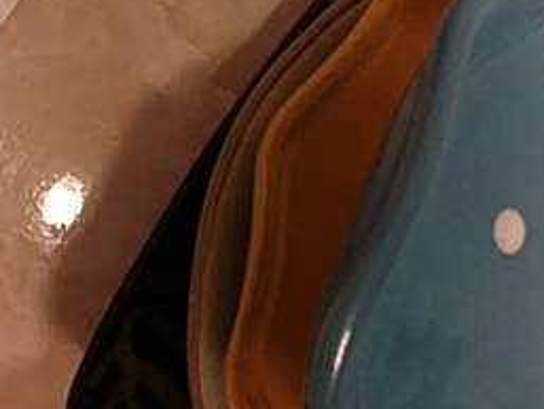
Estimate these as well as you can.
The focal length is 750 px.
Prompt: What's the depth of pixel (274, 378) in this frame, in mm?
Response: That's 147 mm.

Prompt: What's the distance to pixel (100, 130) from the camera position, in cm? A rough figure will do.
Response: 18 cm.

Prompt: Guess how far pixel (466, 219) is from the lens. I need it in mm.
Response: Roughly 110 mm.

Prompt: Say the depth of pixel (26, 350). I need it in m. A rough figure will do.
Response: 0.18 m or so.

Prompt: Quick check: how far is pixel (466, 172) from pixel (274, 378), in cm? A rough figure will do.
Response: 6 cm or so.

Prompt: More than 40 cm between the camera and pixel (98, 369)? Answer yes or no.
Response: No.

